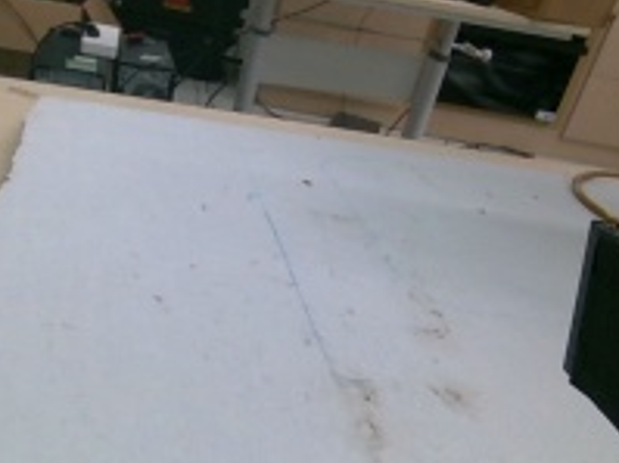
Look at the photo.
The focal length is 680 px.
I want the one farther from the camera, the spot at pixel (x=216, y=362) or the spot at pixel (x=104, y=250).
The spot at pixel (x=104, y=250).
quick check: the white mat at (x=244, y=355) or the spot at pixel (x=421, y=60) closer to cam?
The white mat at (x=244, y=355).
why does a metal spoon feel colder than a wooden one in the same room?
metal conducts heat away from your hand faster than wood does.
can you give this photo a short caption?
a stained, empty work surface indoors
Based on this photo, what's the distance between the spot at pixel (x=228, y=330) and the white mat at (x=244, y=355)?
About 1.4 cm.
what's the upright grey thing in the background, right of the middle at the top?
a table leg
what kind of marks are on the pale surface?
it has a thin blue line plus some brownish smudges and small dark specks.
